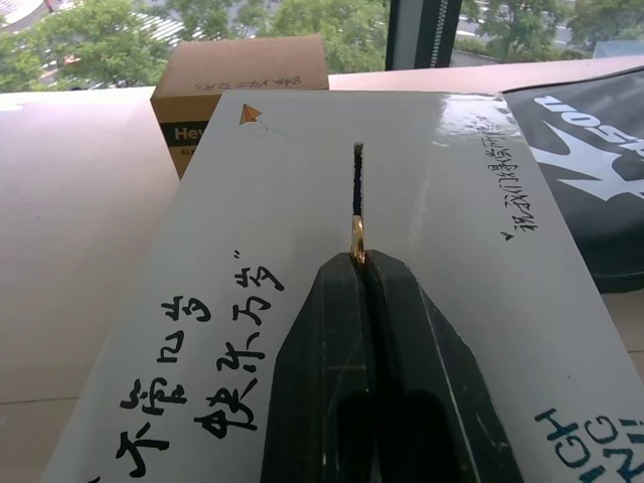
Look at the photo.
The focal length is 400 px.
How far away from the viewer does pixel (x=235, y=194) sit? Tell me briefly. Maybe 131 millimetres.
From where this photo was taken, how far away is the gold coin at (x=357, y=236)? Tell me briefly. Close to 102 millimetres.
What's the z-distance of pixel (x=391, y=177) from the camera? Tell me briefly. Roughly 137 millimetres.
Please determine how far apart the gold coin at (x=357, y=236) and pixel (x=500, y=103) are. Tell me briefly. Around 113 millimetres, point to point.
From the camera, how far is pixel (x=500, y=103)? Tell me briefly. Depth: 170 millimetres.
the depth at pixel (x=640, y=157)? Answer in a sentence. I'd estimate 291 millimetres.
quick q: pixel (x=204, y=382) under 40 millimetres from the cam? No
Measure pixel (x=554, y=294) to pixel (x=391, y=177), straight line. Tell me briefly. Best guess: 62 millimetres.
